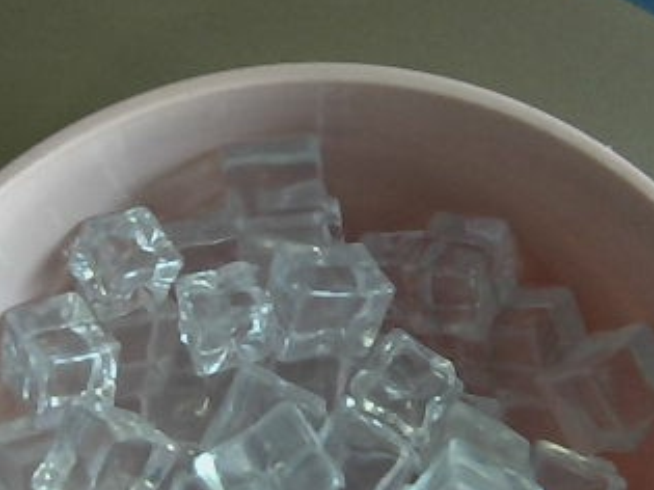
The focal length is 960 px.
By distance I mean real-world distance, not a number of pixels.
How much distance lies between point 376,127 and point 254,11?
94 millimetres

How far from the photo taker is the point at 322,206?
224mm

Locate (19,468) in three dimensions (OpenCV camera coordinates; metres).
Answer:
(-0.072, 0.053, 0.223)

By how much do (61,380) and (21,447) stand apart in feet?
0.06

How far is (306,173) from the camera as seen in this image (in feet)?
0.71

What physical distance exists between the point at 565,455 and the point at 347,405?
0.175 ft

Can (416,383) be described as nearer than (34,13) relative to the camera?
Yes

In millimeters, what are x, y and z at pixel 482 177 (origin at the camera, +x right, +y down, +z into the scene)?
(35, -15, 220)

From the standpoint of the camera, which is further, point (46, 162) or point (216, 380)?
point (216, 380)

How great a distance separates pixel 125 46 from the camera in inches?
11.12

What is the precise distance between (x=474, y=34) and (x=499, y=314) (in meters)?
0.09

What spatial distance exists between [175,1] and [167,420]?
0.417ft

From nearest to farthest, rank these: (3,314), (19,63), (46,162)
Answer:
(46,162)
(3,314)
(19,63)

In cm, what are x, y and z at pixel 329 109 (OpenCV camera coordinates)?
(0.0, -2.8, 20.0)

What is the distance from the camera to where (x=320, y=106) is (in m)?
0.20

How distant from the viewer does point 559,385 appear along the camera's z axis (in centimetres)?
23.0

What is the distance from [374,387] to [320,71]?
0.08m

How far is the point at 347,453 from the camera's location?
219 mm

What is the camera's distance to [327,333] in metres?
0.23

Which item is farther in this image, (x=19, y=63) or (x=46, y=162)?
(x=19, y=63)

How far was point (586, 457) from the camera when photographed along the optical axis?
228 mm

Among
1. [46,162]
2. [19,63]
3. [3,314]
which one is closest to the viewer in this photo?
[46,162]

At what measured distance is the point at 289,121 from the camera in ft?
0.68
